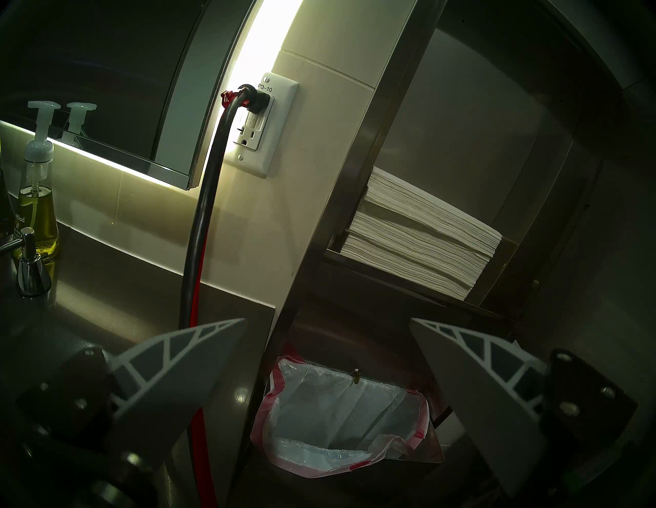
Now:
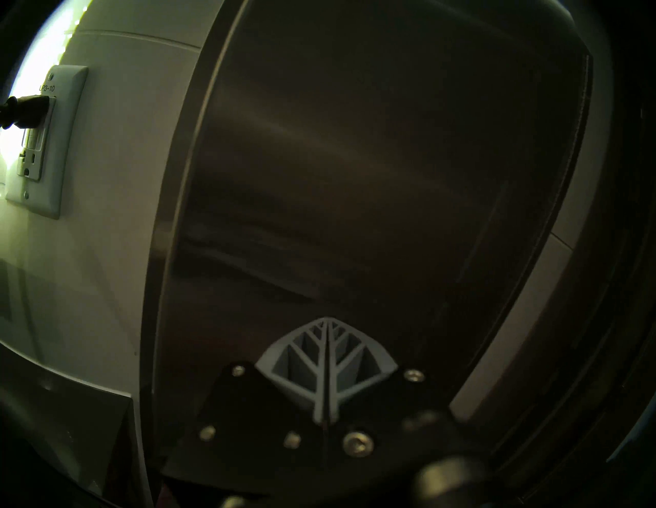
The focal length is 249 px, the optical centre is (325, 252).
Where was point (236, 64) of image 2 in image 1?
[394, 102]
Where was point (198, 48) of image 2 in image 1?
[373, 89]
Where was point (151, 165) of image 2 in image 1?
[336, 156]
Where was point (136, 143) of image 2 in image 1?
[329, 141]
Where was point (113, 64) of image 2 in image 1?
[317, 87]
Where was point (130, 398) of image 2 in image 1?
[274, 308]
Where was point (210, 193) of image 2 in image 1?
[366, 177]
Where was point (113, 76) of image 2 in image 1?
[317, 96]
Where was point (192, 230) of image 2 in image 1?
[351, 197]
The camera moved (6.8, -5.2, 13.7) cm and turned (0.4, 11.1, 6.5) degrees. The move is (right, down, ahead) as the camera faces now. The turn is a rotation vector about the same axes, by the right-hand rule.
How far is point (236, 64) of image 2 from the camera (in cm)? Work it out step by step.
Same point in image 1: (394, 102)
Lens distortion: too large to triangulate
Estimated depth ≈ 15.7 cm
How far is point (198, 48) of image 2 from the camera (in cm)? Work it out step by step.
Same point in image 1: (373, 89)
Lens distortion: too large to triangulate
Estimated depth ≈ 14.9 cm
